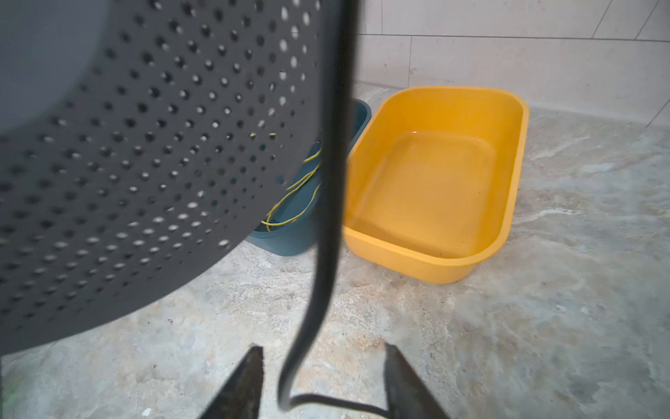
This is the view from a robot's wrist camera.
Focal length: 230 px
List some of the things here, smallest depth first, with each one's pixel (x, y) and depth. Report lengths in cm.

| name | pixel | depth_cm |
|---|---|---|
| dark teal plastic basin | [294, 238] | 25.5 |
| yellow plastic basin | [433, 177] | 31.0 |

